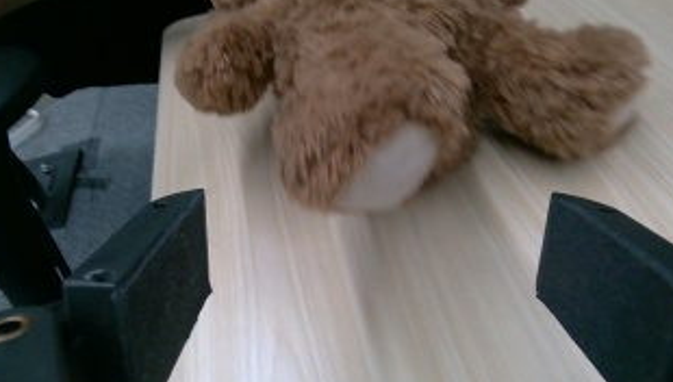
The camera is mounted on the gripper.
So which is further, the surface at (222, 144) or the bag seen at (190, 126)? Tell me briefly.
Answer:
No bag in view, so I can't say.
Estimate how far the surface at (196, 261) lies from the surface at (365, 27) in the physical scene. Use a full sentence.
Answer:
Measured point to point, the surface at (365, 27) and the surface at (196, 261) are 0.158 m apart.
Tell me the distance from the camera to the surface at (305, 211). Use a full sentence.
Answer:
Seen from the camera, the surface at (305, 211) lies at a depth of 0.279 m.
